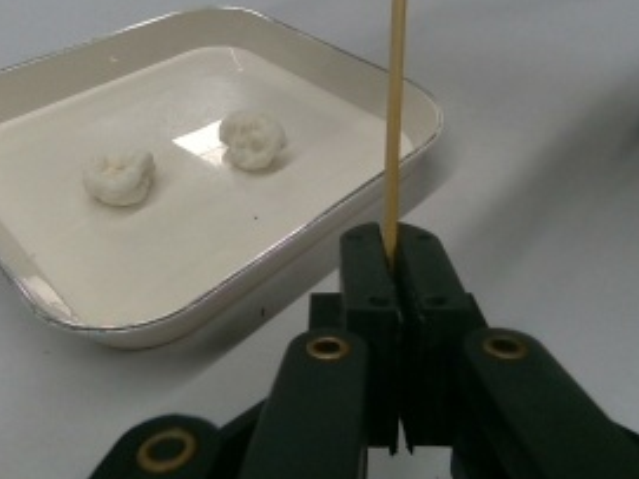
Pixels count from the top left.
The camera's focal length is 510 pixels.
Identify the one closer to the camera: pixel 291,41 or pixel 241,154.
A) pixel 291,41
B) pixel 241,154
B
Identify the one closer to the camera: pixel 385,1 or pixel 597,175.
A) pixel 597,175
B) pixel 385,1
A
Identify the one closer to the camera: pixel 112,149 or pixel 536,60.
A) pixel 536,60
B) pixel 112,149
B
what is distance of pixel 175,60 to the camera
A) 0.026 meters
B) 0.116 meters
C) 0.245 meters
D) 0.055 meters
C
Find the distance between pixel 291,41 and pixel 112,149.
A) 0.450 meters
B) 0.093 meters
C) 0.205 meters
B
